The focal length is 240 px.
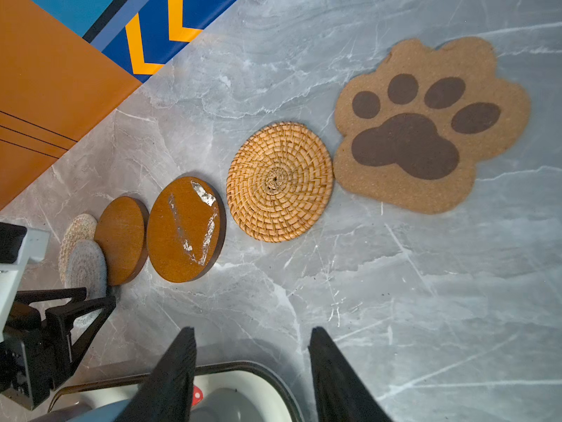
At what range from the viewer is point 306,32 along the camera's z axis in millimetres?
241

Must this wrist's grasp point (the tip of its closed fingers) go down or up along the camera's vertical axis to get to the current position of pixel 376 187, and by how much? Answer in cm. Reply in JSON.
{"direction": "up", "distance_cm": 6.4}

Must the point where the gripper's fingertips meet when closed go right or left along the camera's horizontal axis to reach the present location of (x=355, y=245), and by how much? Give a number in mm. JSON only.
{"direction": "right", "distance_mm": 68}

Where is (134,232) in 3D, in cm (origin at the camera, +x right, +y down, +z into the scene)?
(-18.4, 2.5, 27.8)

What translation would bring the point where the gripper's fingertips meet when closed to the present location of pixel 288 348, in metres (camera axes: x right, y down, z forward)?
(0.016, 0.057, 0.103)

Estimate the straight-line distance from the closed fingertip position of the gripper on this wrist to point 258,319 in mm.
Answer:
124

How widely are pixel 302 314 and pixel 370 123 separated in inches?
6.04

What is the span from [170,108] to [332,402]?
0.34 metres

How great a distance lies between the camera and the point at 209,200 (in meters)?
0.24

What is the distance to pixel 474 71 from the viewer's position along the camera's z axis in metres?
0.17

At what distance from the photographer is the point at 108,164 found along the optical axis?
0.35 meters

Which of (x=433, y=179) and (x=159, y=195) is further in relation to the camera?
(x=159, y=195)

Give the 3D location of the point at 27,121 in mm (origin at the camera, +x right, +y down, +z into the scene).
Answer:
(-445, -147, 364)

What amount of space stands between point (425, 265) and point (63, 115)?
0.56 metres

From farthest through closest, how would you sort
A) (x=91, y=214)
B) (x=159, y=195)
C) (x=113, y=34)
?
(x=91, y=214)
(x=113, y=34)
(x=159, y=195)

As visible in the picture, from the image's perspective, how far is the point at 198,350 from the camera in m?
0.23

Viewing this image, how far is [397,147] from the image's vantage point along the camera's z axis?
0.608 ft

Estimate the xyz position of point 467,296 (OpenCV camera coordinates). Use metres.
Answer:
(0.115, 0.050, 0.162)

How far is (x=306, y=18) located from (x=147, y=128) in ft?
0.80

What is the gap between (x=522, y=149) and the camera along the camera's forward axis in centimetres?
16.4

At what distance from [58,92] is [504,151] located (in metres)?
0.55

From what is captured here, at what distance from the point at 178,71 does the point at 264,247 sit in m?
0.27

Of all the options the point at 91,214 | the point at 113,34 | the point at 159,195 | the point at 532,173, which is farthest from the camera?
the point at 91,214

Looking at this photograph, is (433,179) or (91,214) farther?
(91,214)

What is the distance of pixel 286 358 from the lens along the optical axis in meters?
0.20

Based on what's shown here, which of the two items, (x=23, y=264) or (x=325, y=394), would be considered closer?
(x=325, y=394)

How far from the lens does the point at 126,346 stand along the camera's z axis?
268 millimetres
